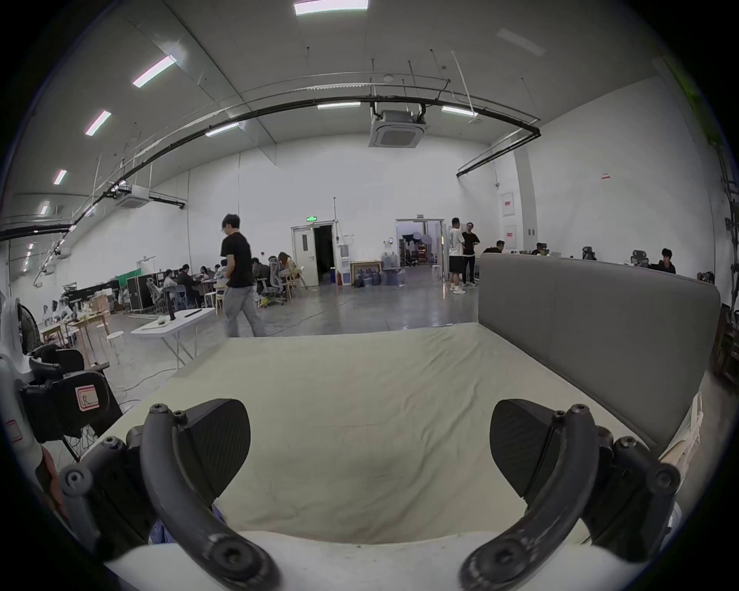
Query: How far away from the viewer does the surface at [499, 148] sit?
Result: 6020 mm.
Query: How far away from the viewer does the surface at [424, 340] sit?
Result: 1291 mm.
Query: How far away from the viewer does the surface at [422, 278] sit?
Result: 7560 mm.
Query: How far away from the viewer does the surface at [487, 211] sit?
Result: 7152 mm.
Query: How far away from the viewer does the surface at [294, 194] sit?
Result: 6653 mm.
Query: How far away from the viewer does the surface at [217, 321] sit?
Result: 3747 mm.
